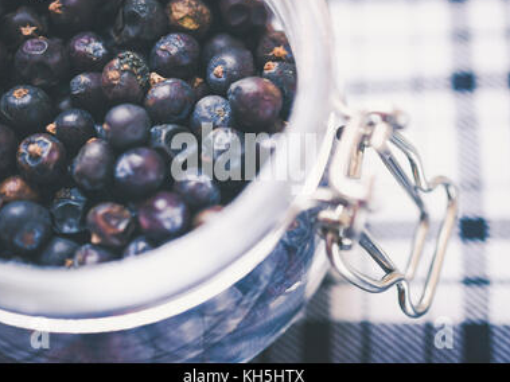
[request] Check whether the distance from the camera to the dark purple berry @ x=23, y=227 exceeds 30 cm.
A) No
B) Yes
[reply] A) No
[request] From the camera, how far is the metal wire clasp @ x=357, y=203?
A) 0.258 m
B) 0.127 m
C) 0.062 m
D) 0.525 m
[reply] B) 0.127 m
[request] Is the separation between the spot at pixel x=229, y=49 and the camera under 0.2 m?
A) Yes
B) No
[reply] A) Yes
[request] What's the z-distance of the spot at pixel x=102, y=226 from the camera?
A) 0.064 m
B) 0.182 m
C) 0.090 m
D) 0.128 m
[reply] D) 0.128 m
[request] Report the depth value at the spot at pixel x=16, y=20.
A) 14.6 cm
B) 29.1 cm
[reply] A) 14.6 cm
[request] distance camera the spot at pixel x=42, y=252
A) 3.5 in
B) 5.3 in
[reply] B) 5.3 in
